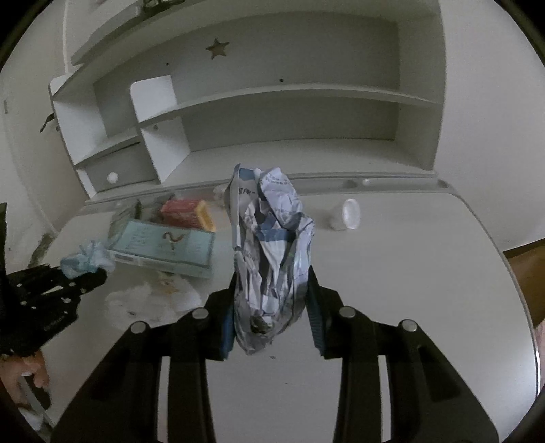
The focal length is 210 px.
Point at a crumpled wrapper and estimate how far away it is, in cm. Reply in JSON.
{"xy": [272, 252], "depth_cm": 9.5}
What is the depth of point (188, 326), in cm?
6.5
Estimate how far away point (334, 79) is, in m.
0.354
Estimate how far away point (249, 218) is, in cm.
10.0
